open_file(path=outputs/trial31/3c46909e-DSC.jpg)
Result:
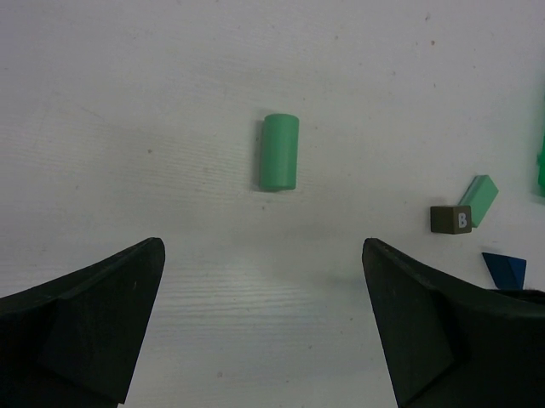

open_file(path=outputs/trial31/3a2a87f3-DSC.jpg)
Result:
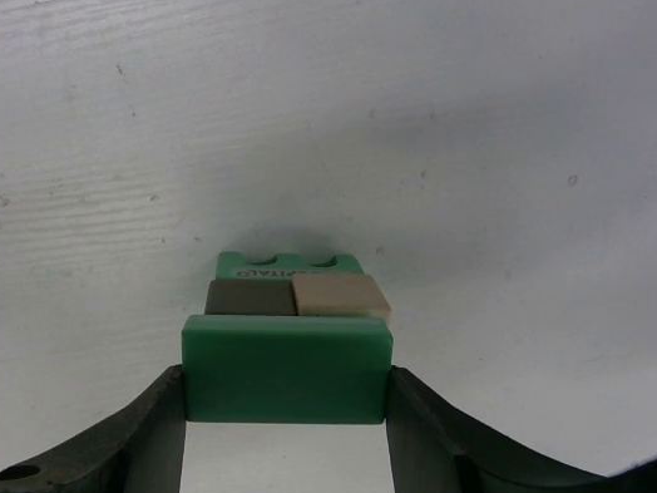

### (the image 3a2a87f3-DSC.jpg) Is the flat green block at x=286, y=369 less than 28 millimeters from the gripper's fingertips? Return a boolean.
true

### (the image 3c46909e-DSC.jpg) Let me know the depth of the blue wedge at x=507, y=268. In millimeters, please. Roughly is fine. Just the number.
384

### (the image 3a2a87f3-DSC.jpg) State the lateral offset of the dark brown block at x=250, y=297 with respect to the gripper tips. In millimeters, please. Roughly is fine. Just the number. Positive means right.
-13

